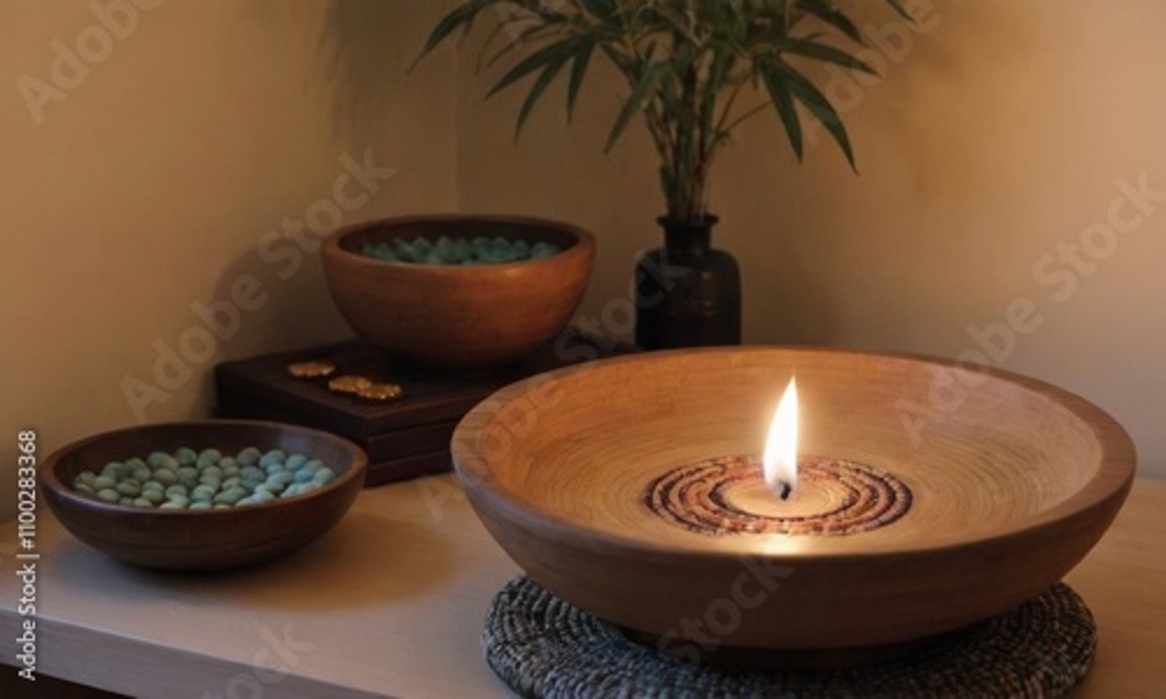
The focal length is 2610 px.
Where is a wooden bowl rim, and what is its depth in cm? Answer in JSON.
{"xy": [1034, 527], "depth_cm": 131.6}
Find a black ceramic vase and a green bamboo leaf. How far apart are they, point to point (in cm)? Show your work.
Black ceramic vase: pixel (689, 290), depth: about 177.5 cm
Green bamboo leaf: pixel (817, 108), depth: about 169.1 cm
Gap across the image: about 14.1 cm
Depth gap = 177.5 - 169.1 = 8.4 cm
Distance = sqrt(gap across the image^2 + depth gap^2) = sqrt(14.1^2 + 8.4^2) = 16.4 cm
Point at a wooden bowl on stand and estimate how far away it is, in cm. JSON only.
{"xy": [850, 520], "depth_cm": 146.9}
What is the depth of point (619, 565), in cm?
131.3
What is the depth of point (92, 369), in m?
1.694
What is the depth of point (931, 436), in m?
1.570
